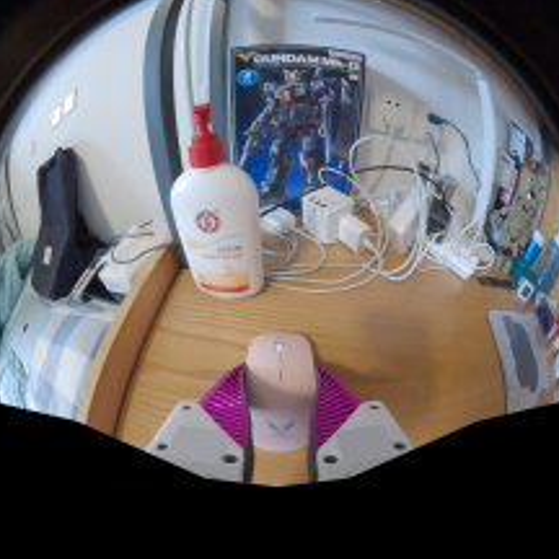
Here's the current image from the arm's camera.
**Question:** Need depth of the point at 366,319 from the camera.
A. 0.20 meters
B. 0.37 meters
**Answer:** B.

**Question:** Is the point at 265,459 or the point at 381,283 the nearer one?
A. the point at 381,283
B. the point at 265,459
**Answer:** B.

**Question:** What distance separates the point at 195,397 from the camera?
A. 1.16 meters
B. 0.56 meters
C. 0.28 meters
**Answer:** C.

